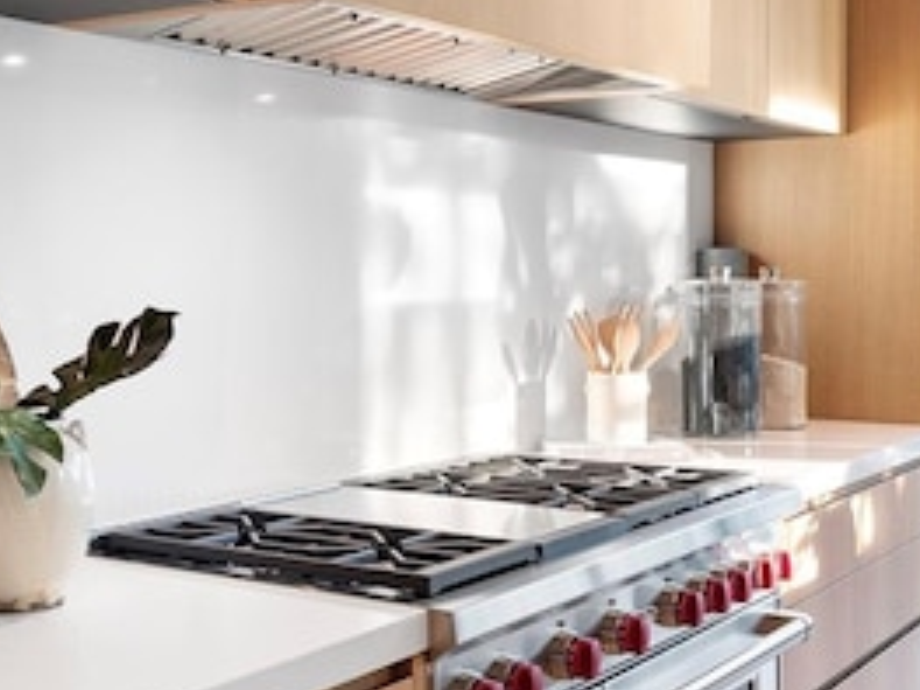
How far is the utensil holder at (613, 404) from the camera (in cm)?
302.1
